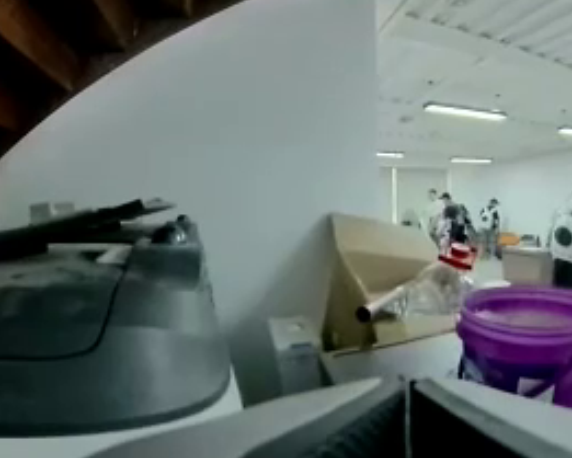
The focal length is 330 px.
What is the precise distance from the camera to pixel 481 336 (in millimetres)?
264

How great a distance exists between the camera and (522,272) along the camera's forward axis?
3.660 meters

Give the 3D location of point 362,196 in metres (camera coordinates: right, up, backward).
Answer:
(0.363, 0.161, -1.573)

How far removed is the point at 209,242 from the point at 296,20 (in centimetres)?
106.9

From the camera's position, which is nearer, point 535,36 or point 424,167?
point 535,36

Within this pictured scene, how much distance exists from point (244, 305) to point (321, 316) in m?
0.356

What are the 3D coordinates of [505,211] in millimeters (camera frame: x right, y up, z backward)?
(3881, 304, -5014)

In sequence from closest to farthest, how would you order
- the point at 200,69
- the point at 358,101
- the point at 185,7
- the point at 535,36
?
1. the point at 185,7
2. the point at 200,69
3. the point at 358,101
4. the point at 535,36

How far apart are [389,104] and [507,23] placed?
6.948 ft

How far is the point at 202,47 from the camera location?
1.359 m

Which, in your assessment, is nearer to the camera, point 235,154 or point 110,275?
point 110,275

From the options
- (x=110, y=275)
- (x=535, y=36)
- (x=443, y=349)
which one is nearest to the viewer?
(x=110, y=275)

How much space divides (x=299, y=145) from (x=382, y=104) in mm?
2987

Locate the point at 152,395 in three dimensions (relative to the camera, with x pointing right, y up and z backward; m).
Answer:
(-0.101, -0.117, -0.235)

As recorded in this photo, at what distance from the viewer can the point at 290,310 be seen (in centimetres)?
153.3

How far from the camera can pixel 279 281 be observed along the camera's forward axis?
59.90 inches

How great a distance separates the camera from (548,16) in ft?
5.250

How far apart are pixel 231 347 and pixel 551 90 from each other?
4029 millimetres

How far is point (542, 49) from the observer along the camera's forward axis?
206.1 centimetres

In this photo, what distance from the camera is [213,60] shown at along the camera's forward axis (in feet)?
4.516

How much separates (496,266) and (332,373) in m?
5.180

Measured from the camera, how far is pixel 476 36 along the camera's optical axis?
6.940 ft

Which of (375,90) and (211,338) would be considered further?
(375,90)
